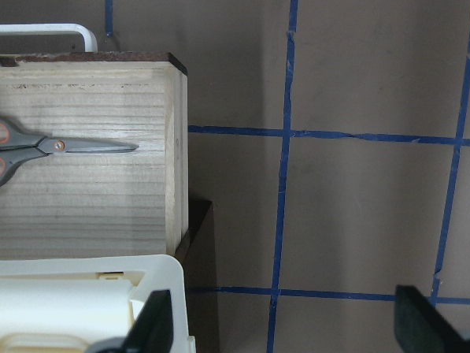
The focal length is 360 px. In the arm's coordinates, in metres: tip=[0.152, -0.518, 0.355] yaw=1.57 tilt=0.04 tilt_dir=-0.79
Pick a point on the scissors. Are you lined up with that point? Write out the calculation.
Scissors: at (20, 147)
Going straight down, the gripper lands at: (269, 174)
Error right in the image: about -0.272 m
Error up in the image: about 0.053 m
Image right, in the arm's axes = (cos(yaw), sin(yaw)) = (cos(1.57), sin(1.57)) = (0.001, 1.000)
Image up, in the arm's axes = (-sin(yaw), cos(yaw)) = (-1.000, 0.001)
Move = error right * image right + error up * image up = -0.272 * (0.001, 1.000) + 0.053 * (-1.000, 0.001) = (-0.053, -0.272) m
Goal = tip + move = (0.152, -0.518) + (-0.053, -0.272) = (0.099, -0.790) m
Length of the move = sqrt((-0.053)^2 + (-0.272)^2) = 0.277 m
Lined up (within 0.02 m)? 0.277 >= 0.02, so no
